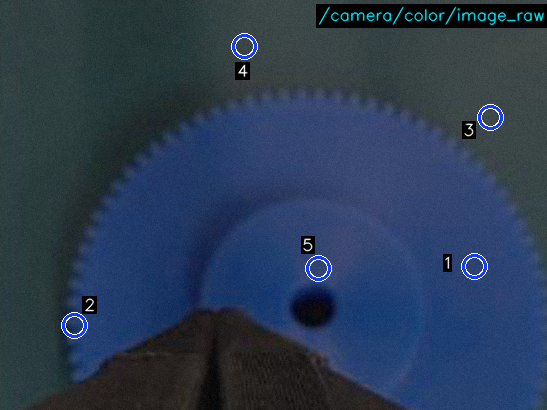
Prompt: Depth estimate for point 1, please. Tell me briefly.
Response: Close to 0.334 m.

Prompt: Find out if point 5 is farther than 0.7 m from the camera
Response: No.

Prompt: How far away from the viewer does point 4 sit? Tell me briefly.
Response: Looks like 0.365 m.

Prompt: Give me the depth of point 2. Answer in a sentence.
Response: Its depth is about 0.326 m.

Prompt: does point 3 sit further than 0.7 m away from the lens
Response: No.

